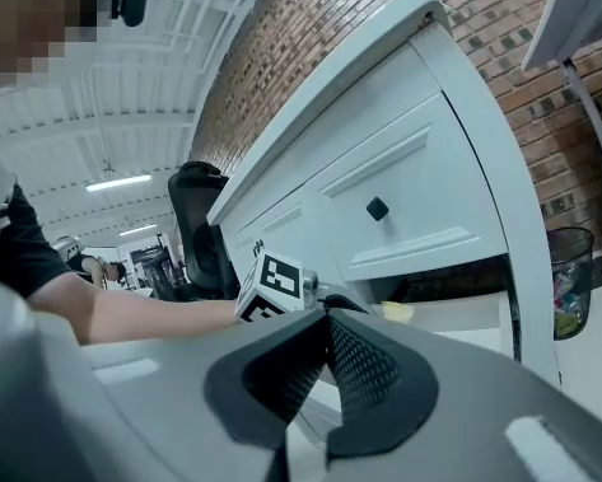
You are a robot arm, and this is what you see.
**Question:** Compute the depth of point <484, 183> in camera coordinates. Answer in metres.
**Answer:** It's about 0.159 m away.

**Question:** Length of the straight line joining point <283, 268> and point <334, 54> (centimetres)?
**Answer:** Estimated: 32.5 cm.

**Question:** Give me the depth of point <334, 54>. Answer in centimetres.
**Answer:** Roughly 20.6 cm from the viewpoint.

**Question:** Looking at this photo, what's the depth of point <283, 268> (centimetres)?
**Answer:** The depth is 25.3 cm.

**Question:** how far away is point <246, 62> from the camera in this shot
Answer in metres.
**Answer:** Depth: 1.152 m.

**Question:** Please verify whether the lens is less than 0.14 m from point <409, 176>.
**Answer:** Nope.

